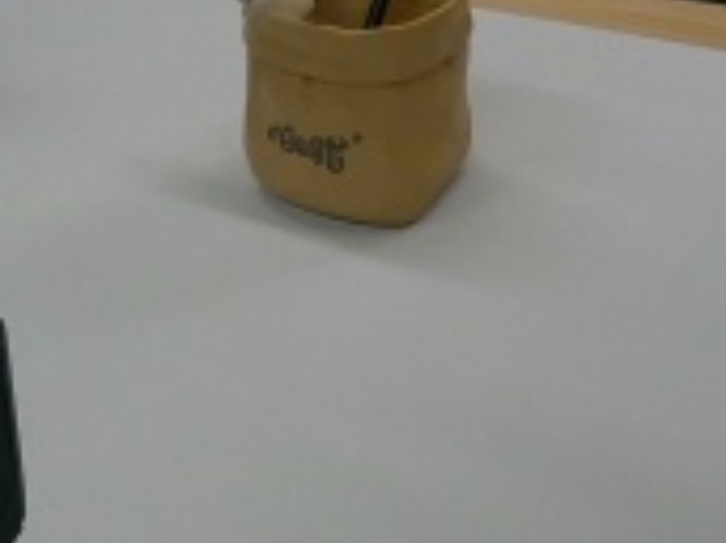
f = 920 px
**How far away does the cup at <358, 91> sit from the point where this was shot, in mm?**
approximately 299 millimeters

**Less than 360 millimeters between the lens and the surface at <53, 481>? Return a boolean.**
true

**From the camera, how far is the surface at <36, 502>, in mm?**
approximately 248 millimeters

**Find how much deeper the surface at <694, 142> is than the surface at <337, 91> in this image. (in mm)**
approximately 64 millimeters

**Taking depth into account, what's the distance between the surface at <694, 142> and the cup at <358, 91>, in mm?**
approximately 147 millimeters

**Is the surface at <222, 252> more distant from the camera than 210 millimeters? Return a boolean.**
true

